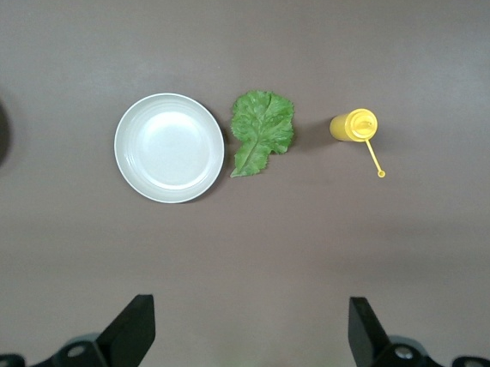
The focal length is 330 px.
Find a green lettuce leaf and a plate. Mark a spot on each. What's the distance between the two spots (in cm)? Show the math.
Green lettuce leaf: pixel (262, 113), depth ~ 59.4 cm
Plate: pixel (168, 139), depth ~ 61.6 cm
Offset in the image plane ~ 18.0 cm
Depth offset = 61.6 - 59.4 = 2.2 cm
Total distance = sqrt(offset in the image plane**2 + depth offset**2) = sqrt(18.0**2 + 2.2**2) = 18.1 cm
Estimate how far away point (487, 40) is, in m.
0.592
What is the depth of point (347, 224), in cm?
64.4
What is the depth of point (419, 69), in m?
0.600
